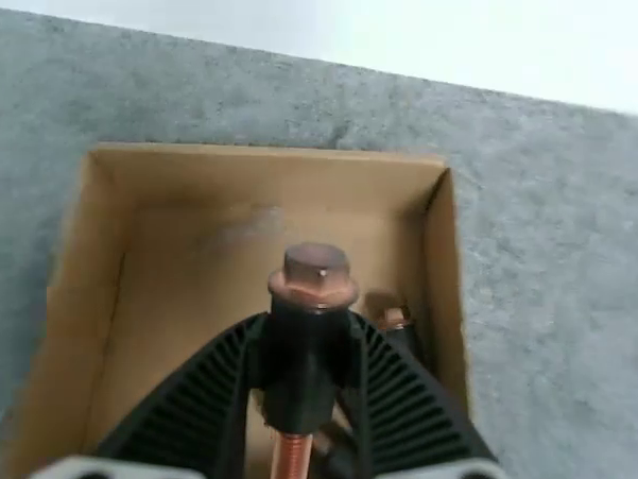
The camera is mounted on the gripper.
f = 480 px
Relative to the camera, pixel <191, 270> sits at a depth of 24.1 centimeters.
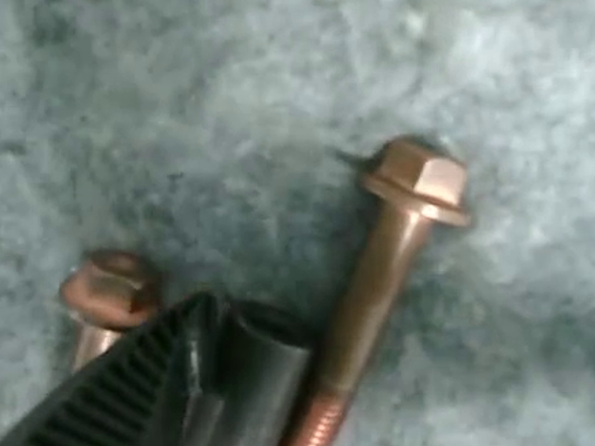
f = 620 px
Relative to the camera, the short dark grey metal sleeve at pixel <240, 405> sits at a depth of 10.6 centimeters.
